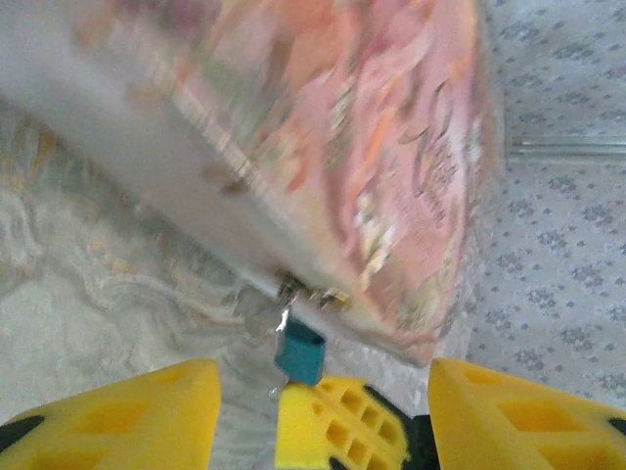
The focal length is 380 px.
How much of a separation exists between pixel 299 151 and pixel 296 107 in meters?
0.012

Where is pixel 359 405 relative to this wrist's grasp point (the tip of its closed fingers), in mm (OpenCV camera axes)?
(19, 39, 73)

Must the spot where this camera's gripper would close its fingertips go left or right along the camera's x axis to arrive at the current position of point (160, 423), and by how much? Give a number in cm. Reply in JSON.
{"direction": "left", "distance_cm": 2.7}

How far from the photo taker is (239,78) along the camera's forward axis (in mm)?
88

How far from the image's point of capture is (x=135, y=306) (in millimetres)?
168

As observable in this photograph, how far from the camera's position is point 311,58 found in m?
0.106

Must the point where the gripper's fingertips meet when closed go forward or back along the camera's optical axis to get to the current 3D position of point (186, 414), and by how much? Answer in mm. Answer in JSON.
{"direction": "back", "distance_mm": 20}

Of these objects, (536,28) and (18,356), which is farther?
(536,28)

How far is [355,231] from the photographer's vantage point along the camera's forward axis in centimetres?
13.9

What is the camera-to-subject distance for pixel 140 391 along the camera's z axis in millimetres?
73

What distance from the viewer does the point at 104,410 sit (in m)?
0.071

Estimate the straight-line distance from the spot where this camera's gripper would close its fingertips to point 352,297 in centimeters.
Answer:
5.9

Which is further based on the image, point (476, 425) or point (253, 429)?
point (253, 429)

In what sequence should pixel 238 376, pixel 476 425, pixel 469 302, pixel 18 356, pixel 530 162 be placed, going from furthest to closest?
pixel 530 162 > pixel 469 302 > pixel 238 376 > pixel 18 356 > pixel 476 425

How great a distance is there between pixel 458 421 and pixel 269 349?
18.6 centimetres

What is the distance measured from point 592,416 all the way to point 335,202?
0.084 m

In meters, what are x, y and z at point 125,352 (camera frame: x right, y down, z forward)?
(-0.081, 0.051, 0.167)

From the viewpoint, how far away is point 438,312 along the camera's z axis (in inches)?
9.27

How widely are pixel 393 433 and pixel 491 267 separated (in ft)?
2.232

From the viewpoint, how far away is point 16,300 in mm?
131

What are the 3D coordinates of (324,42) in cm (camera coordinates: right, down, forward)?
(0.4, -5.5, 10.9)

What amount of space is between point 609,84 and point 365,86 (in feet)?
2.115

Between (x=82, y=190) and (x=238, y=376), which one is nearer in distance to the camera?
(x=82, y=190)

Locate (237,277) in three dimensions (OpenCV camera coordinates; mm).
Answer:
(-41, 24, 215)

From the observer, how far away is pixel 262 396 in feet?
0.816

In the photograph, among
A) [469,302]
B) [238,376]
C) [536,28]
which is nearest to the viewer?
[238,376]

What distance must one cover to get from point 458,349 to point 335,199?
2.007 ft
